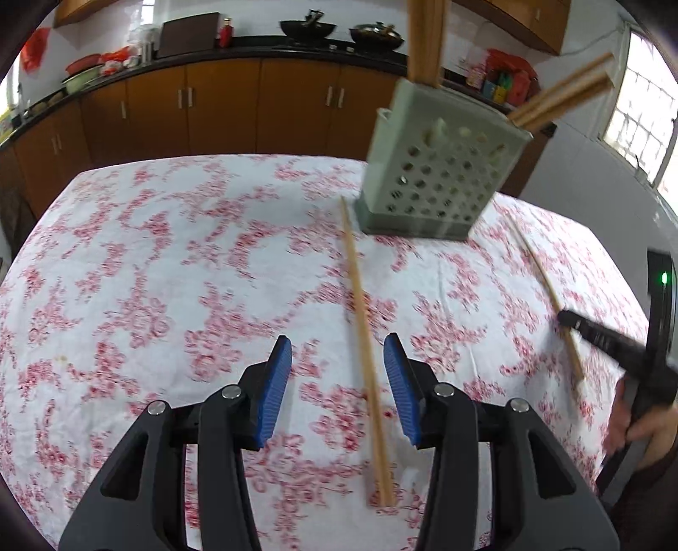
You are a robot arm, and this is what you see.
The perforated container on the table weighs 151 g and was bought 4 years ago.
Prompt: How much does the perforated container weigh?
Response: 151 g

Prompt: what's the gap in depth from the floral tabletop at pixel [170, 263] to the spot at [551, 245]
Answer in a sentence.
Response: I'd say 152 mm.

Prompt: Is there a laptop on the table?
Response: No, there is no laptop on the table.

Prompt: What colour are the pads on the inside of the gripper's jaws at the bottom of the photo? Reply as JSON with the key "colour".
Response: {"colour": "blue"}

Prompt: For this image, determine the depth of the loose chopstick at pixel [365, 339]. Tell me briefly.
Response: Depth: 166 mm.

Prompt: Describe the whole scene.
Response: A black gripper reaches over a table with a white and pink floral pattern, where thin wooden sticks lie near a grey-green container with holes that holds more sticks. On the right, a hand holds another black device. Behind the table is a kitchen counter with brown cabinets and pans on top.

